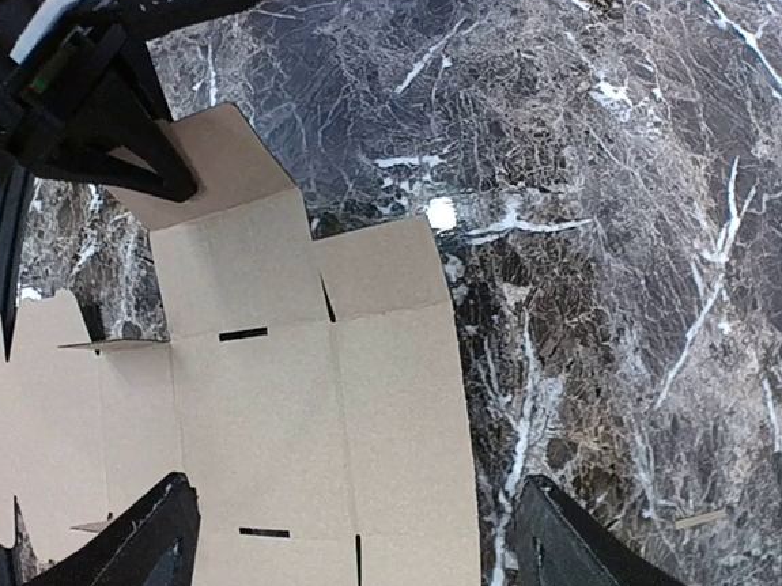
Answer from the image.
How far in the gripper's pointing direction does the paper box at (302, 393) lie beyond the fingertips? -> 0.109 m
Test item: indicate whether the paper box at (302, 393) is located left or right of the gripper. -> left
